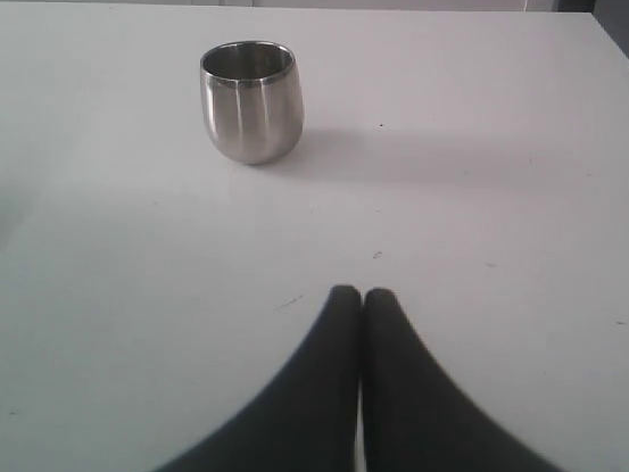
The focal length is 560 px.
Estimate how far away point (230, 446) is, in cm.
6.3
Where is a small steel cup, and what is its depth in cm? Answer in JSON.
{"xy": [269, 113], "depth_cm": 40.3}
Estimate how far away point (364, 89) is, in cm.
53.9
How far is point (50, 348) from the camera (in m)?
0.302
